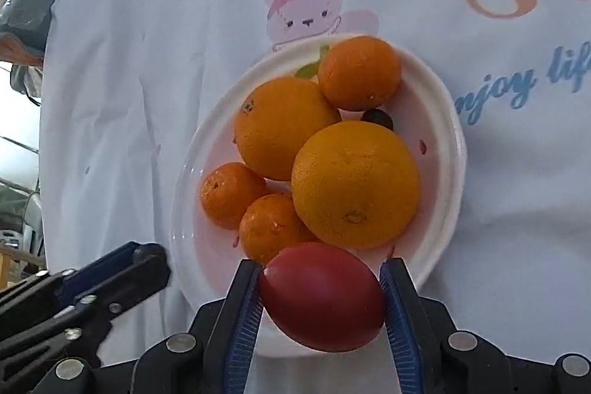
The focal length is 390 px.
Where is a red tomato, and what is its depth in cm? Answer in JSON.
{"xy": [321, 294], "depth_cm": 10.3}
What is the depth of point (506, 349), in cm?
13.9
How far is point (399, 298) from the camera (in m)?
0.099
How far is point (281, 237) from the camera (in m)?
0.200
